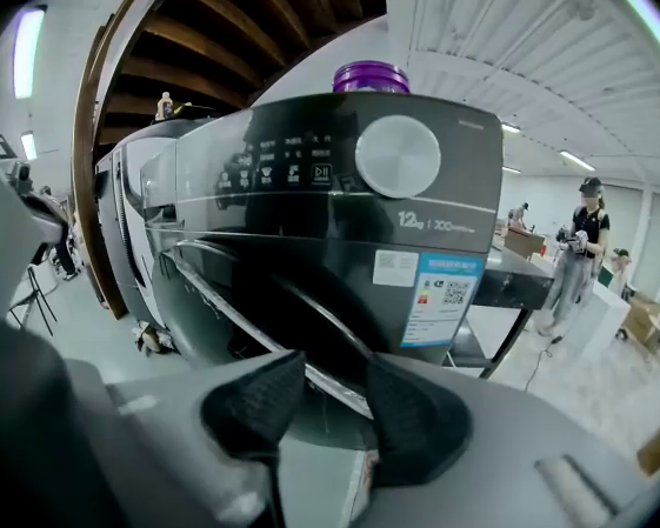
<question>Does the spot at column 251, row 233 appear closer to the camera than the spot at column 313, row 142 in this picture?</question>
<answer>no</answer>
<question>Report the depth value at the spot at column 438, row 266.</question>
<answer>It's about 13.8 centimetres away.</answer>
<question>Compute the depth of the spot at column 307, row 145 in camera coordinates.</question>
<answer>That's 13.2 centimetres.</answer>
